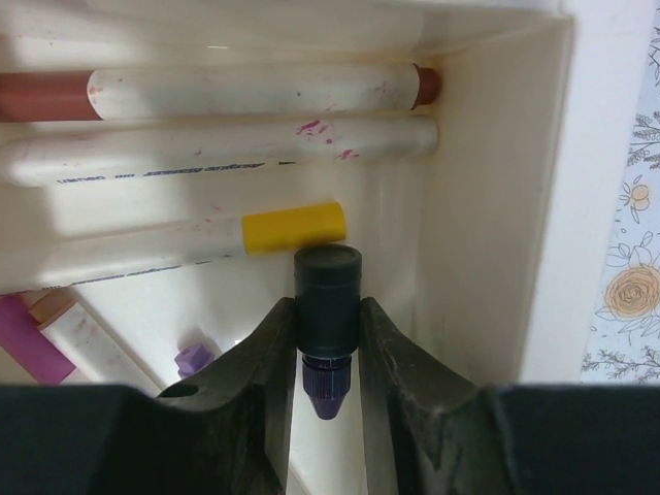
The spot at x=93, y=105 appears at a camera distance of 11.4 centimeters.
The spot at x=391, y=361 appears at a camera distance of 8.9 centimeters.
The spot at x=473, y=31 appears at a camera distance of 8.9 centimeters.
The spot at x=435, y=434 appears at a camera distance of 4.7 centimeters.
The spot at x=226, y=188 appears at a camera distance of 12.9 centimeters.
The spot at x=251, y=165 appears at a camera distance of 12.5 centimeters.
